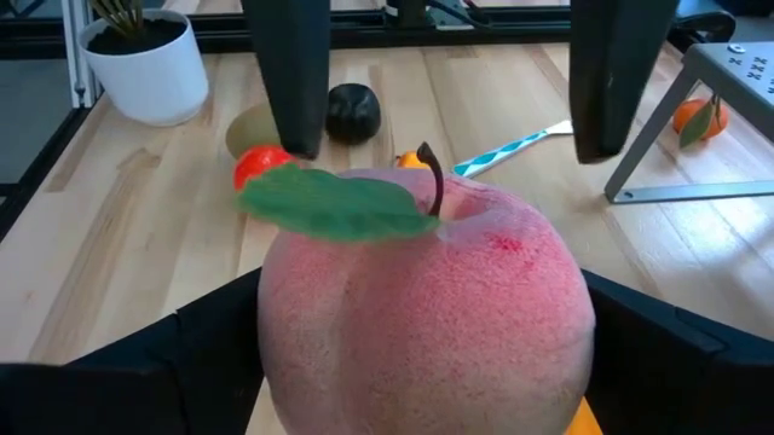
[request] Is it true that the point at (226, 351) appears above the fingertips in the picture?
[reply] No.
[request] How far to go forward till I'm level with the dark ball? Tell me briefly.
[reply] Still 0.272 m.
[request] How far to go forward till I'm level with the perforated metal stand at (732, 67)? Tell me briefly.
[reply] Still 0.148 m.
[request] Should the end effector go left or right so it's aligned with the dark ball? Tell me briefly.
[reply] From what I can see, left.
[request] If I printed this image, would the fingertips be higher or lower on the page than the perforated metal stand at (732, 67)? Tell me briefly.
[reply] The fingertips are lower in the image.
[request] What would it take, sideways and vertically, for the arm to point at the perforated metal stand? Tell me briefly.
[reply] Slide 0.190 m right and 0.057 m up.
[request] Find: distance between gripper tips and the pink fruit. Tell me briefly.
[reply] 0.046 m.
